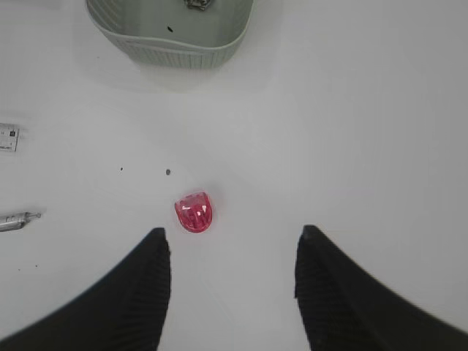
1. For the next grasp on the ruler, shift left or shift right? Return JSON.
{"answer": "left"}
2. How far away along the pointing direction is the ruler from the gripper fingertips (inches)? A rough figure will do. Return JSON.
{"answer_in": 11}
